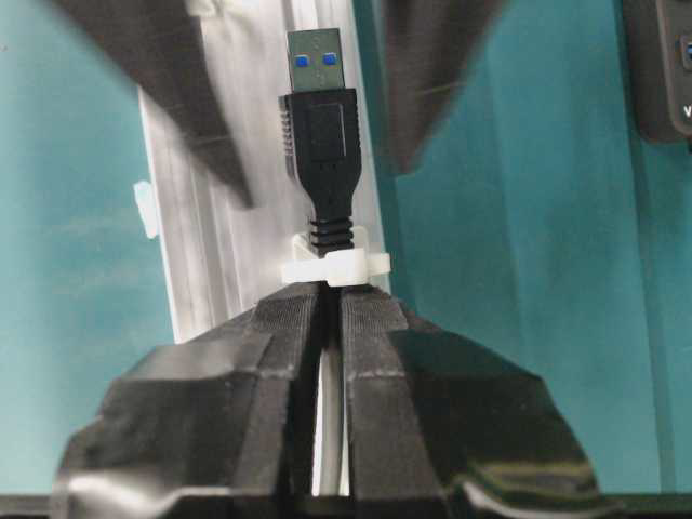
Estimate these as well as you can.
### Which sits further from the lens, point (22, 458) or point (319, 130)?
Point (22, 458), it's more distant.

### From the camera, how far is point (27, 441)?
It's 21.1 centimetres away.

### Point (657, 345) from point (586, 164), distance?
I'd say 6.3 centimetres.

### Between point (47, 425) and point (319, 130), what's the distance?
approx 13.9 centimetres

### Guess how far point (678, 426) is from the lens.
About 22.8 centimetres.

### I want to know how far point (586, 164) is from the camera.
About 22.3 centimetres from the camera.

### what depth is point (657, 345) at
The depth is 22.7 centimetres.

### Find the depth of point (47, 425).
Maybe 21.1 centimetres.

